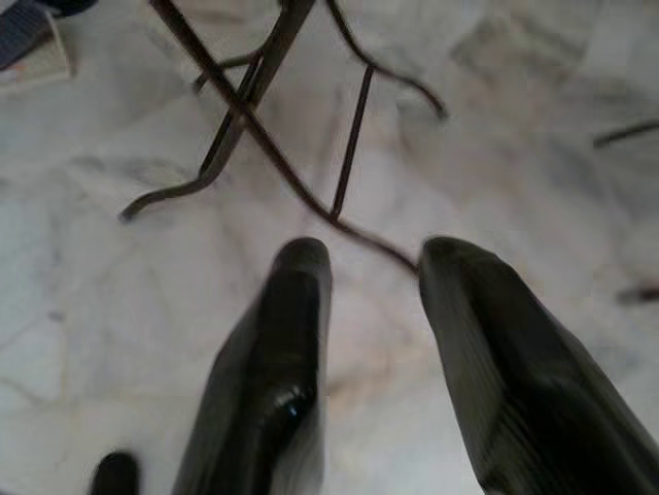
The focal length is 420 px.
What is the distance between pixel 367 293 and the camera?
78.4 centimetres

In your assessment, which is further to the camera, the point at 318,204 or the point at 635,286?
the point at 635,286

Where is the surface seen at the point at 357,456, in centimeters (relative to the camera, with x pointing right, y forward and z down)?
(4.3, 64.4, 32.9)

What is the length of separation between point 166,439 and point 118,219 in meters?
0.46

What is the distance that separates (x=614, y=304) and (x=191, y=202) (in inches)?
34.79

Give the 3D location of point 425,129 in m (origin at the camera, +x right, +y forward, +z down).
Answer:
(0.232, 1.003, -0.277)

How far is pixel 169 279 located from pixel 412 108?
0.70m

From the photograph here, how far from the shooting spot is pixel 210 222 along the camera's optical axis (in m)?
0.87

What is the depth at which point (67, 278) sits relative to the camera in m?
0.82

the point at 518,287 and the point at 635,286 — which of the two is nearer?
the point at 518,287

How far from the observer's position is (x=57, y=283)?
0.81m

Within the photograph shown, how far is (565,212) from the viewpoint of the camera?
2.907 feet

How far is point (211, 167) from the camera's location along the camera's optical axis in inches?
27.72

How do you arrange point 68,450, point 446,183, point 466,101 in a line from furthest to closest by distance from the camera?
point 466,101
point 446,183
point 68,450

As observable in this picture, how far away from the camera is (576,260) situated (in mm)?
840

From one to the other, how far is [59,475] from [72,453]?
0.03 metres

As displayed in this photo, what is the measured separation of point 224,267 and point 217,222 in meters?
0.11

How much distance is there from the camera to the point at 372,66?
3.084ft

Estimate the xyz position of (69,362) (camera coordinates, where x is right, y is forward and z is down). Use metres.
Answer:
(-0.459, 0.728, 0.208)

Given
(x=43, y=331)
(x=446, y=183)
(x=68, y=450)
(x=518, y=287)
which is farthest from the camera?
(x=446, y=183)

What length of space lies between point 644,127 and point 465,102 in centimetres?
39.3

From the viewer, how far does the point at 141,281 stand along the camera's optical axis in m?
0.81
